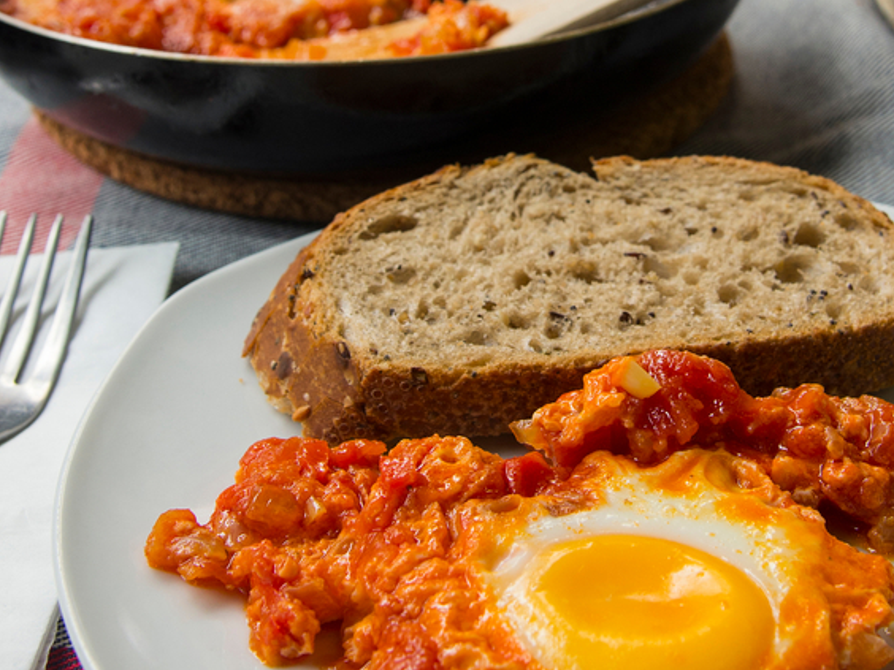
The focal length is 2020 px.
Q1. In the real world, how long is the wooden trivet? (in centimetres) Return JSON.
A1. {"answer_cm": 18.5}

